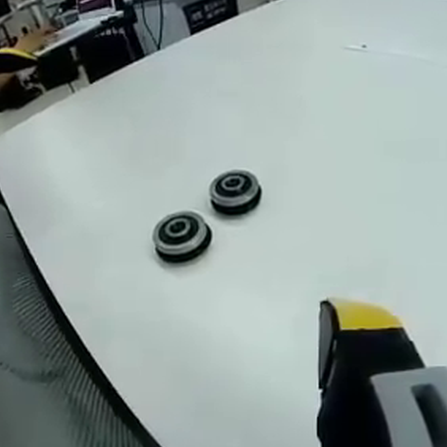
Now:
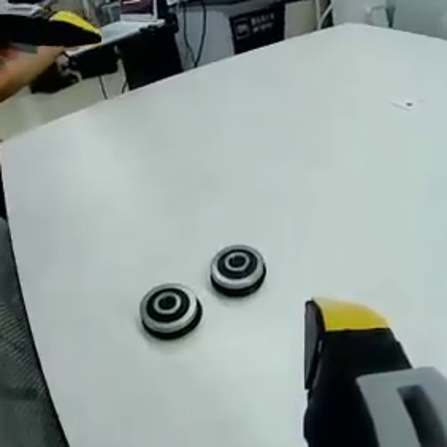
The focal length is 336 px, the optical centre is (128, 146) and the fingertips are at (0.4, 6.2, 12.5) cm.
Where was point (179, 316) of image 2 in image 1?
[190, 237]
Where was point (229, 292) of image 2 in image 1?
[228, 210]
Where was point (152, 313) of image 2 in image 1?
[165, 237]
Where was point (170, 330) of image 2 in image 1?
[184, 251]
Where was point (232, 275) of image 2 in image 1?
[229, 193]
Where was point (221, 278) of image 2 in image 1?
[219, 197]
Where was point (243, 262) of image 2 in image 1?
[238, 182]
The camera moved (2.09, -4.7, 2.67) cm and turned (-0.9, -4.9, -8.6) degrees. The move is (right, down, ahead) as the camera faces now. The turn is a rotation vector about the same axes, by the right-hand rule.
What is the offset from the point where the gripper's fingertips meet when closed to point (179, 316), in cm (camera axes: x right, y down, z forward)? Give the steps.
Match in image 1: (190, 237)
Lens distortion: too large to triangulate
Estimated depth ≈ 20.7 cm
Right of the camera ≈ 3.5 cm
Down from the camera ≈ 11.6 cm
From the fingertips = (right, down, depth) - fingertips = (3.5, 11.6, 20.7) - (0.4, 6.2, 12.5) = (3.1, 5.4, 8.2) cm
If I closed now, would that point be between the fingertips? no
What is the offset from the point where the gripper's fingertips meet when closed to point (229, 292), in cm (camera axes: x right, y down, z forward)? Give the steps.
Match in image 1: (228, 210)
Lens distortion: too large to triangulate
Estimated depth ≈ 22.4 cm
Right of the camera ≈ 7.5 cm
Down from the camera ≈ 10.8 cm
From the fingertips = (right, down, depth) - fingertips = (7.5, 10.8, 22.4) - (0.4, 6.2, 12.5) = (7.1, 4.6, 9.9) cm
If I closed now, would that point be between the fingertips? no
